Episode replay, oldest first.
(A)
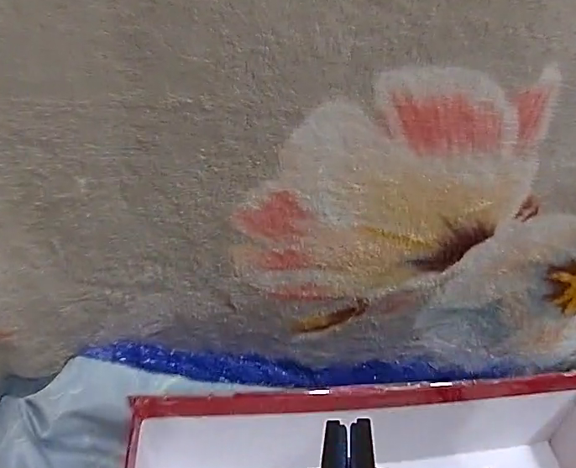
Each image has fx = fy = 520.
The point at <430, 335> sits thirty-nine centimetres from the camera.
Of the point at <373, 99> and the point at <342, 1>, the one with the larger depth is the point at <373, 99>.
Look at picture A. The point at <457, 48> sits twenty-three centimetres from the camera.
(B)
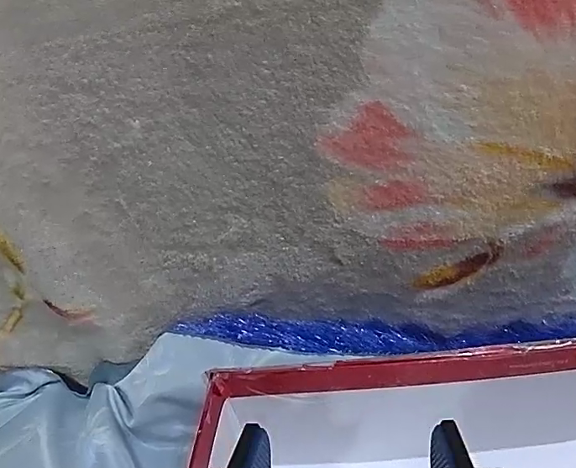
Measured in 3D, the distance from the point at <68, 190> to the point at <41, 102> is six centimetres.
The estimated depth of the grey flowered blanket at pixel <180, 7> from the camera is twenty-one centimetres.
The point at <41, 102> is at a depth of twenty-four centimetres.
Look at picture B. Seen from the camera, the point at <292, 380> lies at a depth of twenty-four centimetres.
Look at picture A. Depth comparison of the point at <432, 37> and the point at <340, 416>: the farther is the point at <340, 416>.
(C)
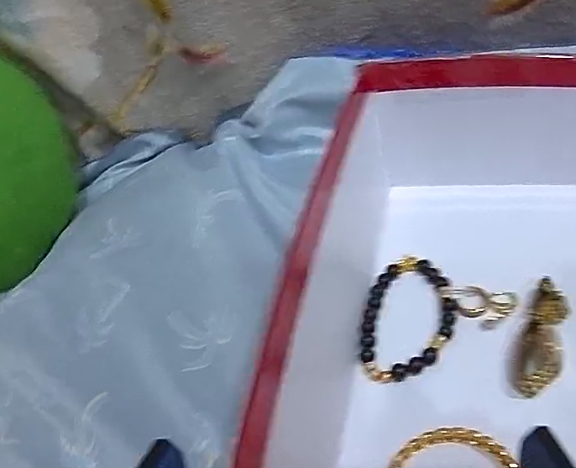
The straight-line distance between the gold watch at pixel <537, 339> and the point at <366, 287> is nine centimetres.
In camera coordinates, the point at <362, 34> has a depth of forty centimetres.
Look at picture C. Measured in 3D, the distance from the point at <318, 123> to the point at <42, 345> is twenty-five centimetres.
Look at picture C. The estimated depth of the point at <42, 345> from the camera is thirty-one centimetres.
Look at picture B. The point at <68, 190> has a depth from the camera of twenty-seven centimetres.
